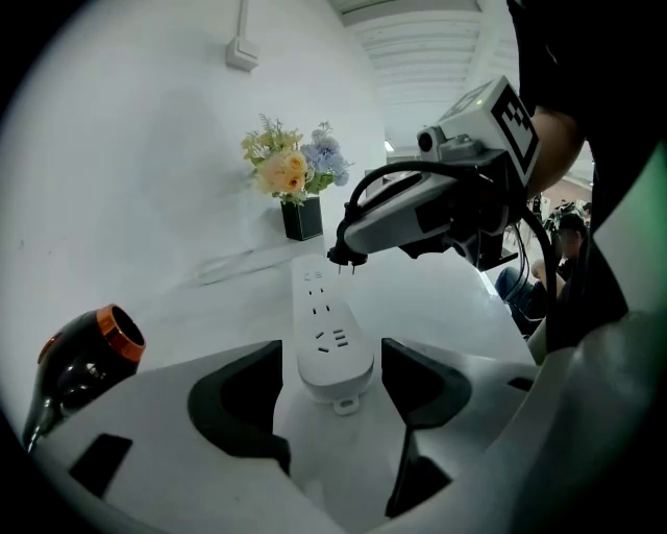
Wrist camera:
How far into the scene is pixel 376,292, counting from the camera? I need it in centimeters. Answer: 22.1 cm
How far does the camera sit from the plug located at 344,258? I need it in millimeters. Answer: 128 mm
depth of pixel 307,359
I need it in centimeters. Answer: 9.8 cm
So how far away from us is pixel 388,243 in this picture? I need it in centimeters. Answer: 10.9 cm
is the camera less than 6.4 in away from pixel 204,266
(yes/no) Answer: no
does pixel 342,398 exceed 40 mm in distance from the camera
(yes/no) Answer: yes
